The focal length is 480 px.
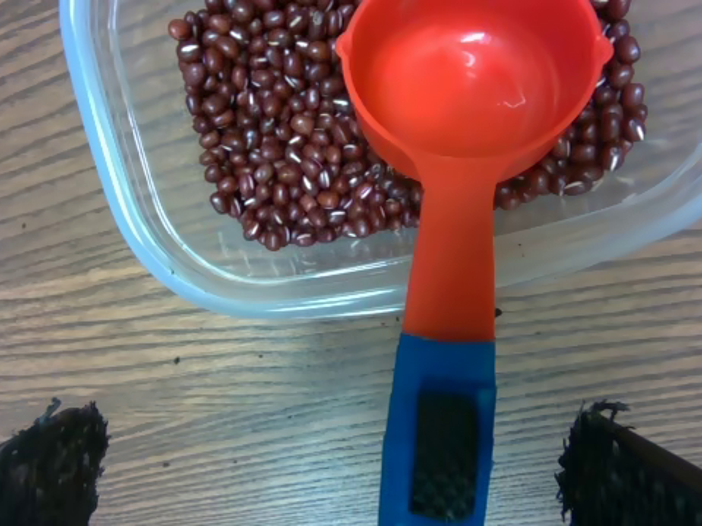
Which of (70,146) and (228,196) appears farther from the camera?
(70,146)

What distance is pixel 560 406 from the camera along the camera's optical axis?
188mm

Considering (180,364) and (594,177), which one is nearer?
(594,177)

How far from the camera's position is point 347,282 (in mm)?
188

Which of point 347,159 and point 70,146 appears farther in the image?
point 70,146

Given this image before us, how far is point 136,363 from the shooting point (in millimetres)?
208

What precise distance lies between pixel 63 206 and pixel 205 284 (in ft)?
0.399

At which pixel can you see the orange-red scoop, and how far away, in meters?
(470, 73), 0.139 meters

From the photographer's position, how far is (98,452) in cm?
9.3

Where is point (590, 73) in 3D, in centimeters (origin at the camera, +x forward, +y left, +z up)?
(11.6, -5.8, 4.6)

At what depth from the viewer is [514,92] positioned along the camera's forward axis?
5.33 inches

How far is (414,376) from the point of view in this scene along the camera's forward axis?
0.104 metres

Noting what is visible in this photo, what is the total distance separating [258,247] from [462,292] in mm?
108

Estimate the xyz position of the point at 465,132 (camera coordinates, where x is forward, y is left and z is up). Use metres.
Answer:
(0.137, -0.033, 0.038)

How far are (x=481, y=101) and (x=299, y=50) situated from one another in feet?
0.198

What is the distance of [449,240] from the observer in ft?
0.356

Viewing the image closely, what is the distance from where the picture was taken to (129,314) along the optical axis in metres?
0.205

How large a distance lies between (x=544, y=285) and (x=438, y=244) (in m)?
0.092

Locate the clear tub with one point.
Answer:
(139, 250)
